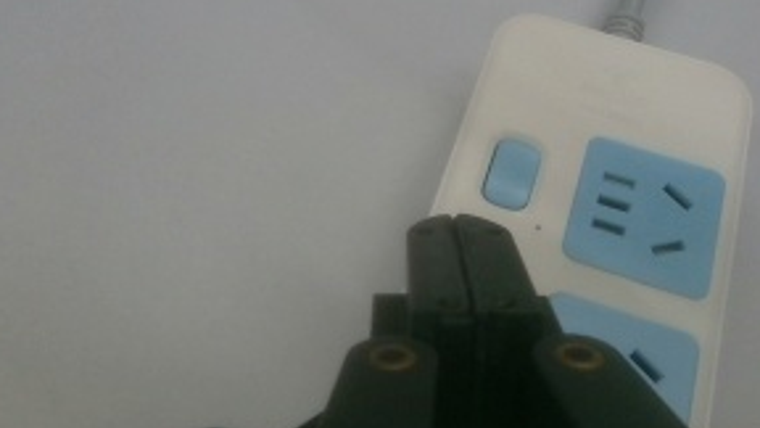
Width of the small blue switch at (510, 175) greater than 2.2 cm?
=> no
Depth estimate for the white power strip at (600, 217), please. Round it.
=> It's about 14 cm away.
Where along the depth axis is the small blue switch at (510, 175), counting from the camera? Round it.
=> 14 cm from the camera.
